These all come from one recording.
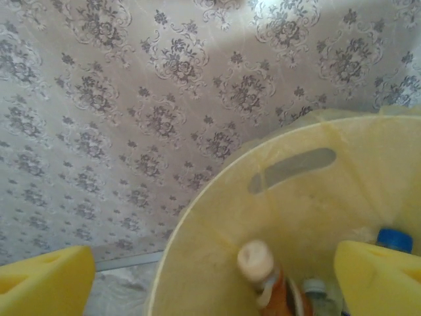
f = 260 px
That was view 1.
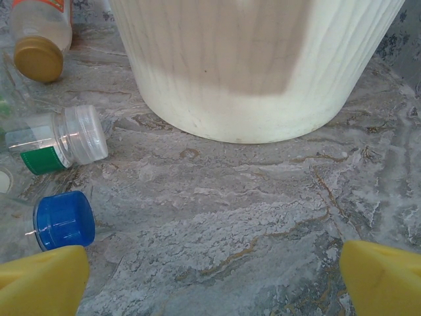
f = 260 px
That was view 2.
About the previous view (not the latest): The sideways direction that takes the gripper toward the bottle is right.
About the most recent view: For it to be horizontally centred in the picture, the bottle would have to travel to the right.
